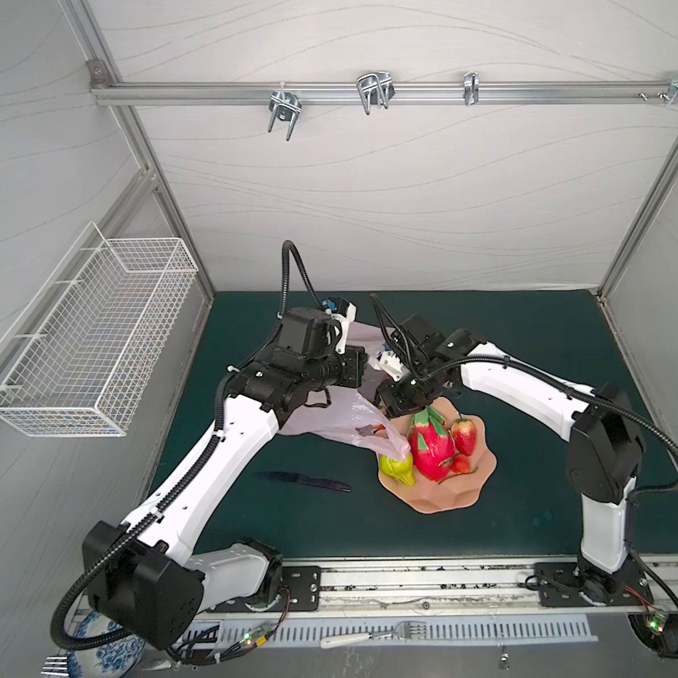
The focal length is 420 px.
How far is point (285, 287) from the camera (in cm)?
57.3
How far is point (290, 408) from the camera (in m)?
0.536
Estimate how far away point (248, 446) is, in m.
0.486
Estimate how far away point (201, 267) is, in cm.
118.3
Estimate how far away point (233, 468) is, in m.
0.479
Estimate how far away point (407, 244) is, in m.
1.157
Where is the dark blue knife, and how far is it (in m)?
(315, 483), 0.887 m
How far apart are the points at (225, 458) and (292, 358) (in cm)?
16.1
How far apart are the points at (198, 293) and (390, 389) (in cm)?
78.2
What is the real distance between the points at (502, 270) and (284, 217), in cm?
62.8
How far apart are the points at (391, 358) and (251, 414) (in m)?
0.350
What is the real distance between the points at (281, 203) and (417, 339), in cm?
58.5
